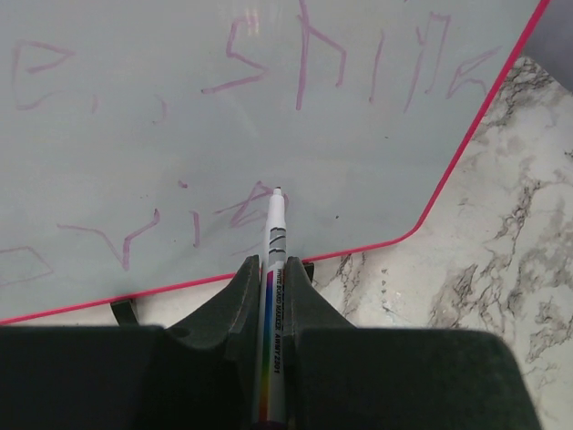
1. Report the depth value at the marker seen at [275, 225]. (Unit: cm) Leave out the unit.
16.4
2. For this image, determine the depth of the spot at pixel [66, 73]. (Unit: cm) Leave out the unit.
14.0
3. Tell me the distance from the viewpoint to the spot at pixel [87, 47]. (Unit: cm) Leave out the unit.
13.5
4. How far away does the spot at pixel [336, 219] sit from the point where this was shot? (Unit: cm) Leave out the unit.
26.6
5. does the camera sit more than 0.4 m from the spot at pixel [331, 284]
No
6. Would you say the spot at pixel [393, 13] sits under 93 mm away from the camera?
No
